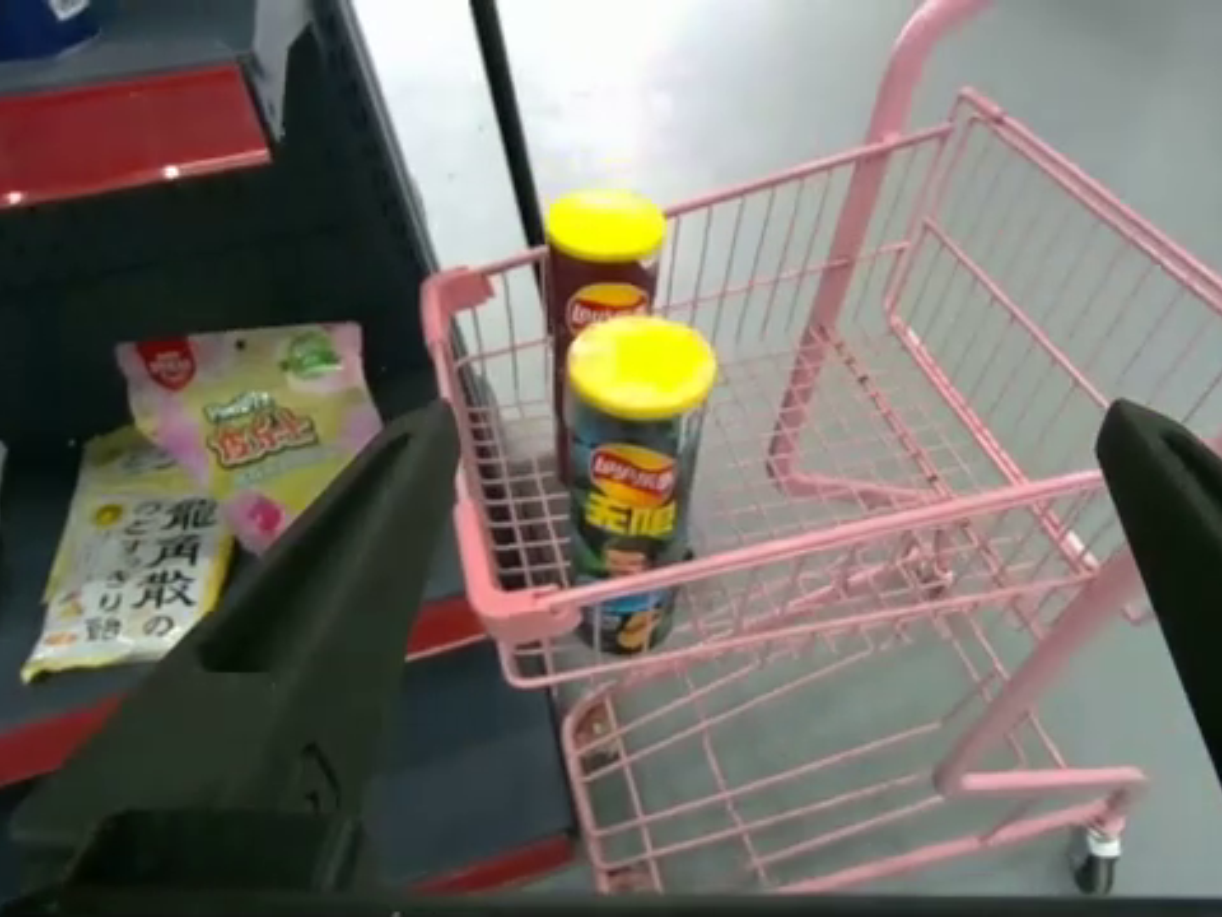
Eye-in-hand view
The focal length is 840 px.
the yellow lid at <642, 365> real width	6.6 centimetres
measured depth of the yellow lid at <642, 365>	37.2 centimetres
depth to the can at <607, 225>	47.6 centimetres
